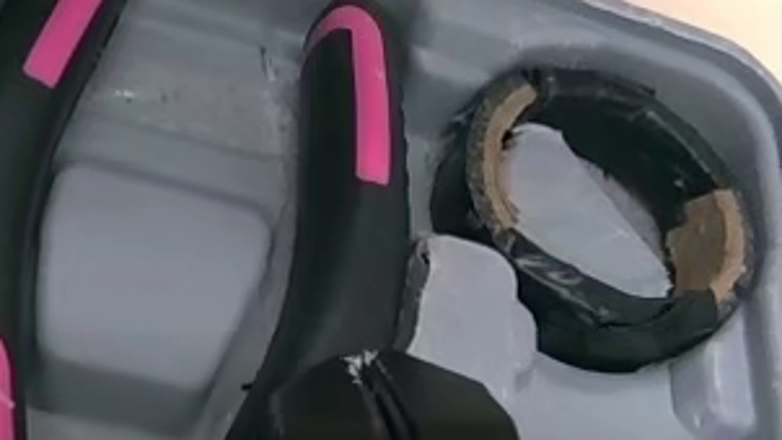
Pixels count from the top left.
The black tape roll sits 0.127 meters from the camera.
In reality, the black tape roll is 0.043 meters wide.
